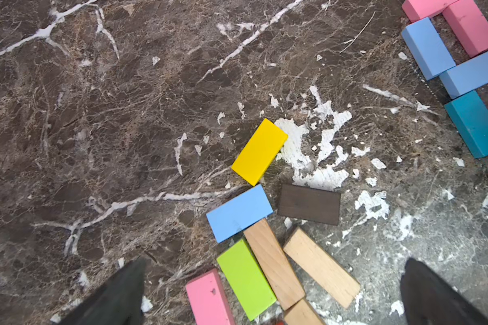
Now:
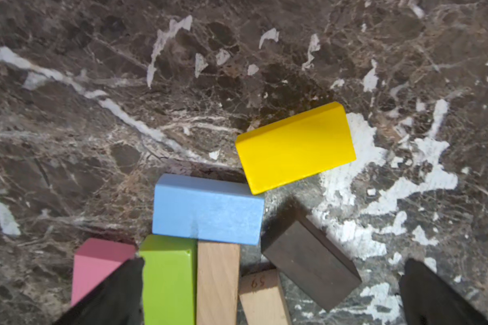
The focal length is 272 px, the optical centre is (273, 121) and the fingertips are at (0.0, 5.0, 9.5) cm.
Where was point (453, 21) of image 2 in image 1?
[289, 57]
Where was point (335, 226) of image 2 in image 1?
[310, 179]
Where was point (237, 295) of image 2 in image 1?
[282, 250]
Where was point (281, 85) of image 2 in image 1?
[238, 132]
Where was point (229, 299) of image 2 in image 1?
[280, 256]
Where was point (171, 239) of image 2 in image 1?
[228, 240]
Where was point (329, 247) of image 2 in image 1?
[314, 189]
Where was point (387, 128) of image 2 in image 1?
[297, 115]
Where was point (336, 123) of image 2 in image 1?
[270, 127]
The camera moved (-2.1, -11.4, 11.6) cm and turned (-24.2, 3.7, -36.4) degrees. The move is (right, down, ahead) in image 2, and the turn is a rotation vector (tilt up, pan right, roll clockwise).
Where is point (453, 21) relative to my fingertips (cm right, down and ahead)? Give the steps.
In image 1: (289, 57)
Lens distortion: small
Without the rotation = (289, 57) rotated by (24.2, -3.7, 36.4) degrees = (356, -54)
Shift in x = 356 - 453 = -97 px
Pixels from centre = 356 - 273 = 83 px
Depth = (focal length * move right - pixels from centre * move ahead) / shift = (272 * (-2.1) - 83 * 11.6) / (-97) = (-571.2 - 962.8) / (-97) = -1534 / (-97) = 15.8 cm
Right of the camera ~ 10.5 cm
Down from the camera ~ -5.5 cm
Offset = (right, down, depth) - fingertips = (10.5, -5.5, 15.8) - (0.0, 5.0, 9.5) = (10.5, -10.5, 6.3) cm
If I closed now, would that point be between the fingertips? no
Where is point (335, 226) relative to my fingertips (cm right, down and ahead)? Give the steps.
In image 1: (310, 179)
Lens distortion: small
Without the rotation = (310, 179) rotated by (24.2, -3.7, 36.4) degrees = (287, 75)
Shift in y = 75 - 226 = -151 px
Pixels from centre = 75 - 121 = -46 px
Depth = (focal length * move down - pixels from centre * move ahead) / shift = (272 * (-11.4) - (-46) * 11.6) / (-151) = (-3100.8 - (-533.6)) / (-151) = -2567.2 / (-151) = 17.0 cm
Right of the camera ~ 3.9 cm
Down from the camera ~ 6.2 cm
Offset = (right, down, depth) - fingertips = (3.9, 6.2, 17.0) - (0.0, 5.0, 9.5) = (3.9, 1.2, 7.5) cm
If I closed now, would that point be between the fingertips? no
